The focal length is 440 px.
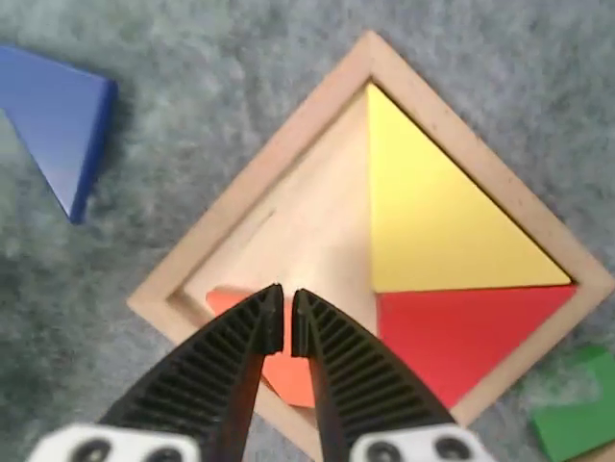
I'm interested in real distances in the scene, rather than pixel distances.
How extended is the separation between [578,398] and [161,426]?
0.157m

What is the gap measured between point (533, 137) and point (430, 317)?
2.83 inches

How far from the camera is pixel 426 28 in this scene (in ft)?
0.480

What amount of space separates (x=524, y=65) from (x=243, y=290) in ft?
0.408

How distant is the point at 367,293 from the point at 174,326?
0.071 meters

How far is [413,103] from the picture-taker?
0.145m

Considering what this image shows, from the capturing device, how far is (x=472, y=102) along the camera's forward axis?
150mm

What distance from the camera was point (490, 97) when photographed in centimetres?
15.0

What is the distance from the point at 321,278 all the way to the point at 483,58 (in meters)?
0.094

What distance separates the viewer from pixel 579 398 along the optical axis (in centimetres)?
16.3

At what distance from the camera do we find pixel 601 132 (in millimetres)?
152

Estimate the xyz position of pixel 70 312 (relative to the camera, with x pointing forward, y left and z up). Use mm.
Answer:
(163, 86, -32)

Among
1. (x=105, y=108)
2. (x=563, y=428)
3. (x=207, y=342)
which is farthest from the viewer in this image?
(x=563, y=428)

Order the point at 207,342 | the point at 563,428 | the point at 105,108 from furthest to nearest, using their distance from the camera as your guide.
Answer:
the point at 563,428 → the point at 105,108 → the point at 207,342

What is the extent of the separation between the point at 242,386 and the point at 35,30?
0.137m

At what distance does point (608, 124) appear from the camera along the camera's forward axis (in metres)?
0.151

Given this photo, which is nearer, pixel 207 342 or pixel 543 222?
pixel 207 342

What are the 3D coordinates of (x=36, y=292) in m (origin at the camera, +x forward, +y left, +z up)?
(0.162, 0.098, -0.024)

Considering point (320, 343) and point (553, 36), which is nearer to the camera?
point (320, 343)

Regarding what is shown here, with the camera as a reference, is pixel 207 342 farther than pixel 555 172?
No

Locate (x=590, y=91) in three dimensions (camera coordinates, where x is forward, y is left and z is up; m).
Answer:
(0.150, -0.099, 0.046)

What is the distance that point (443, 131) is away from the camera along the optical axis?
0.146m

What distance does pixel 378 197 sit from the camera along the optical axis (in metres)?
0.148
